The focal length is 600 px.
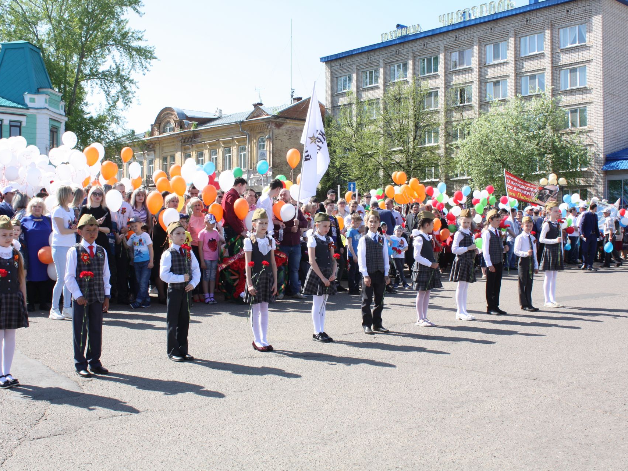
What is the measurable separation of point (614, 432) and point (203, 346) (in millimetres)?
4744

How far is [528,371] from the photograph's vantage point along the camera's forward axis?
20.5 ft

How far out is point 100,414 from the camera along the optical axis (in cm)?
495

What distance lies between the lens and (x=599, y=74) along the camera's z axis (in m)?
39.6

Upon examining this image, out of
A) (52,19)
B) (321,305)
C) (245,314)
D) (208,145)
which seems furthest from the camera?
(208,145)

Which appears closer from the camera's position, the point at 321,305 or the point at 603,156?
the point at 321,305

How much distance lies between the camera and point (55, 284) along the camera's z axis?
1008cm

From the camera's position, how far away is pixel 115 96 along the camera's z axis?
126 ft

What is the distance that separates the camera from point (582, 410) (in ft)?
16.4

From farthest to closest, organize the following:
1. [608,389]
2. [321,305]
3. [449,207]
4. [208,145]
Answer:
1. [208,145]
2. [449,207]
3. [321,305]
4. [608,389]

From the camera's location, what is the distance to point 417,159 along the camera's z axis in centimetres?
4364

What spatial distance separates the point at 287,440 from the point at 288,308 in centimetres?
625

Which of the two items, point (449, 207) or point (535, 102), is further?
point (449, 207)

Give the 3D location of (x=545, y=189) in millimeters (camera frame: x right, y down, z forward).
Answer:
(8698, -1738, 22628)

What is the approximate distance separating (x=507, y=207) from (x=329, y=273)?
526 inches

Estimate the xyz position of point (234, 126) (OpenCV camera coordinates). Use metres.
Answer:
(-7.14, -9.83, 53.92)

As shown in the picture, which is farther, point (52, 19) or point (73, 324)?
point (52, 19)

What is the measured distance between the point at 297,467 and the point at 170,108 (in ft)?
203

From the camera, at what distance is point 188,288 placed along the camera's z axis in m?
6.83

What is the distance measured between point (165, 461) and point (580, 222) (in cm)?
1810

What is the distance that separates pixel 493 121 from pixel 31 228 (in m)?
34.0

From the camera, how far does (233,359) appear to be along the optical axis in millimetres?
6869

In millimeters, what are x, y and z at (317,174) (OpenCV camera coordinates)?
(68, -1144, 11219)
